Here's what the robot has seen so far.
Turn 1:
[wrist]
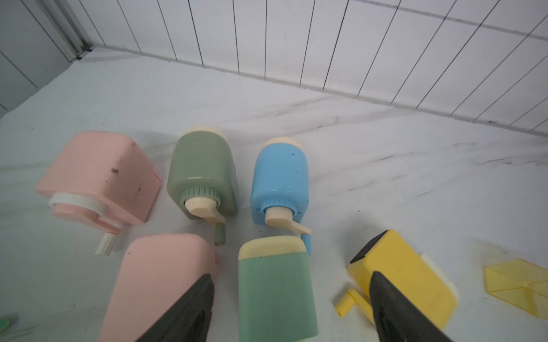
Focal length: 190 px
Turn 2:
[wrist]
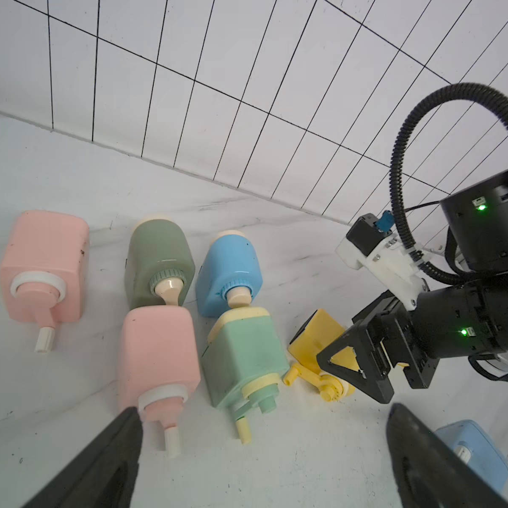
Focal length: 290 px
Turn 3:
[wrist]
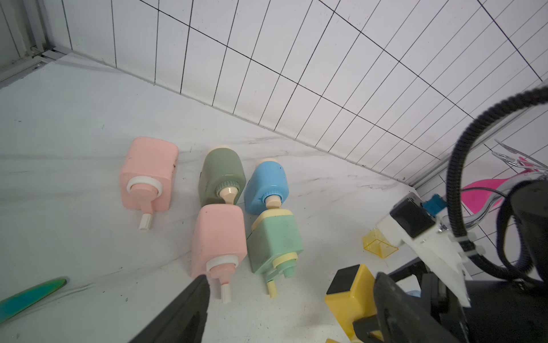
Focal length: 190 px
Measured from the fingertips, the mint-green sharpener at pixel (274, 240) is 16.1 cm away.
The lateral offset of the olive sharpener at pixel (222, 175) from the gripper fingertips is 8.6 cm to the left.
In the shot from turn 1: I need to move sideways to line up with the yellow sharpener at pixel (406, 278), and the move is 11.0 cm to the right.
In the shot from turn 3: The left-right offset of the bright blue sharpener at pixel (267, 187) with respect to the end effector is 2.5 cm to the left.
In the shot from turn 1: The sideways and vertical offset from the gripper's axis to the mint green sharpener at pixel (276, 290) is 0.5 cm to the left and 3.6 cm down.
